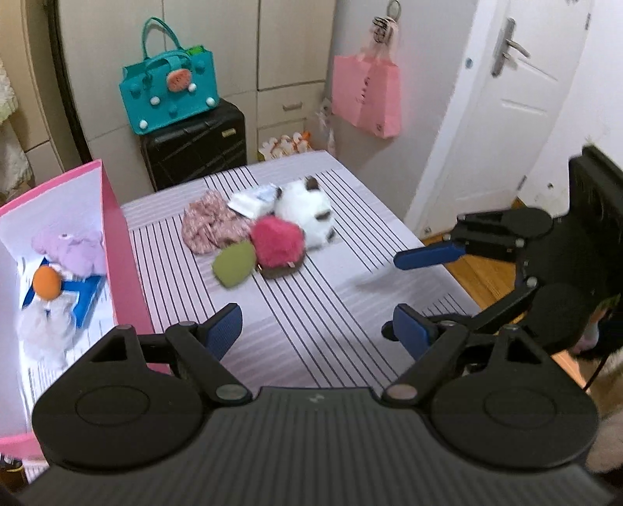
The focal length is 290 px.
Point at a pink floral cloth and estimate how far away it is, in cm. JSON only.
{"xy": [210, 225], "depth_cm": 33.3}
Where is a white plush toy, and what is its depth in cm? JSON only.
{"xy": [303, 204], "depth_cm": 32.0}
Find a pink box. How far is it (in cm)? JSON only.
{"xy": [78, 201], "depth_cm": 27.9}
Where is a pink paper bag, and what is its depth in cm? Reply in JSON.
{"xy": [366, 85], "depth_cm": 93.1}
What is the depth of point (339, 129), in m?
1.246
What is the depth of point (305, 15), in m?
0.913
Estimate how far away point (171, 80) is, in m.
0.668
